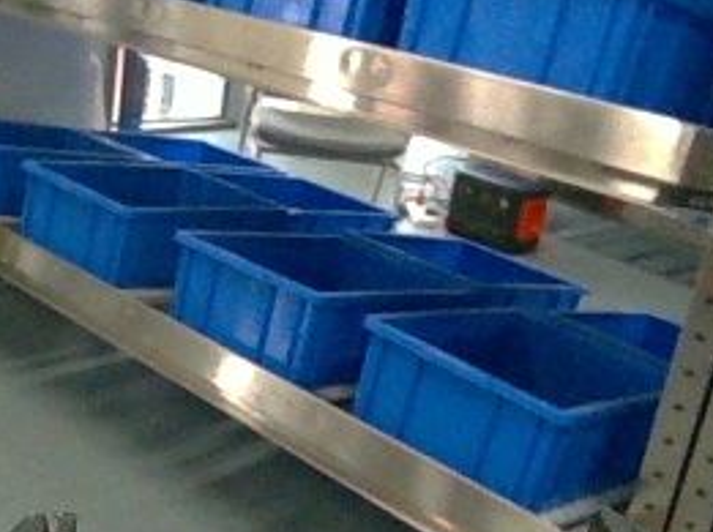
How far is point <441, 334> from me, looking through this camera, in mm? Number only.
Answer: 1907
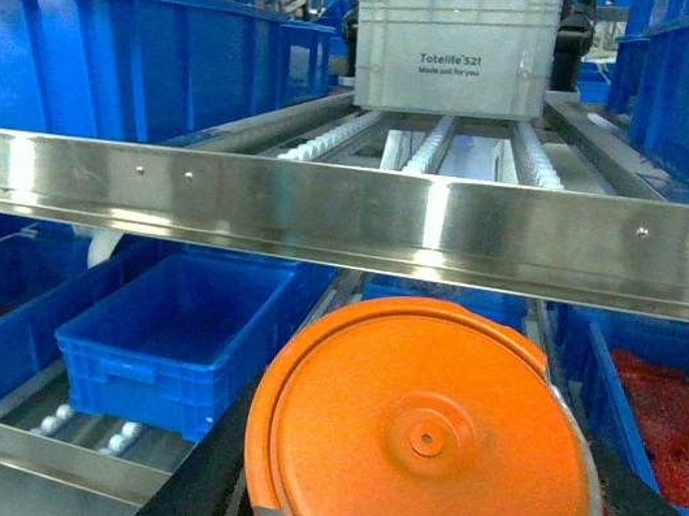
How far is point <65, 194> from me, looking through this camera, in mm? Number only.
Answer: 579
